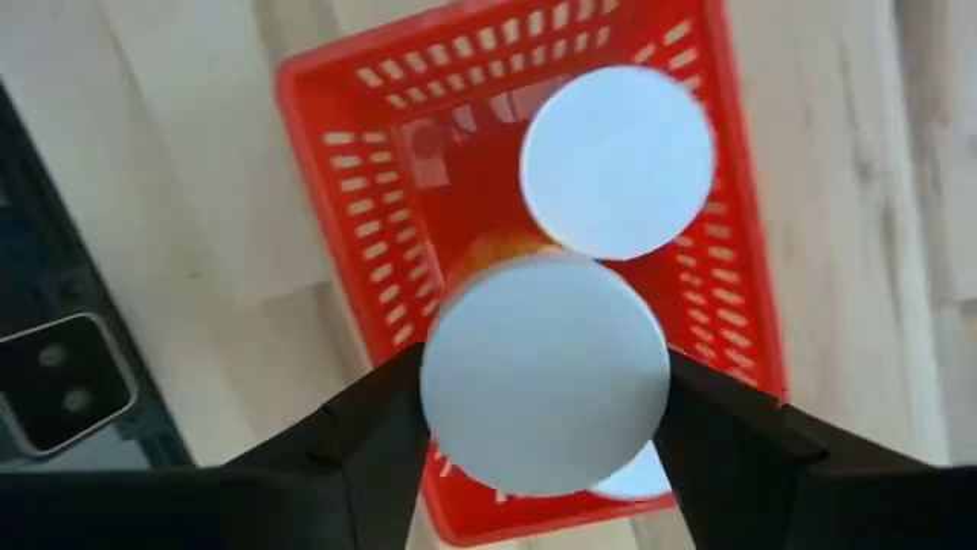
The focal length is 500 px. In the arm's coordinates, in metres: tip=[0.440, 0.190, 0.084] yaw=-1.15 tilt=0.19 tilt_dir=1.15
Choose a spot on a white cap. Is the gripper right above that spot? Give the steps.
White cap: at (545, 375)
Where the gripper would land: (542, 360)
Gap right in the picture ≈ 0.001 m
Gap up in the picture ≈ 0.006 m, after correcting for the viewing angle (in raw pixels, the point is below the landing spot)
Picture right, in the arm's axes = (cos(yaw), sin(yaw)) = (cos(-1.15), sin(-1.15)) = (0.408, -0.913)
Picture up, in the arm's axes = (-sin(yaw), cos(yaw)) = (0.913, 0.408)
Move = gap right * picture right + gap up * picture up = 0.001 * (0.408, -0.913) + 0.006 * (0.913, 0.408) = (0.006, 0.002) m
Target = tip + move = (0.440, 0.190) + (0.006, 0.002) = (0.446, 0.192) m
Distance to move = sqrt(0.006^2 + 0.002^2) = 0.006 m
Lined up (within 0.02 m)? 0.006 < 0.02, so yes
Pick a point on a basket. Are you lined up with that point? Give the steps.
Basket: at (338, 199)
Where the gripper would land: (542, 360)
Gap right in the picture ≈ -0.057 m
Gap up in the picture ≈ 0.033 m
Picture right, in the arm's axes = (cos(yaw), sin(yaw)) = (cos(-1.15), sin(-1.15)) = (0.408, -0.913)
Picture up, in the arm's axes = (-sin(yaw), cos(yaw)) = (0.913, 0.408)
Move = gap right * picture right + gap up * picture up = -0.057 * (0.408, -0.913) + 0.033 * (0.913, 0.408) = (0.007, 0.066) m
Target = tip + move = (0.440, 0.190) + (0.007, 0.066) = (0.447, 0.256) m
Distance to move = sqrt(0.007^2 + 0.066^2) = 0.066 m
Lined up (within 0.02 m)? 0.066 >= 0.02, so no
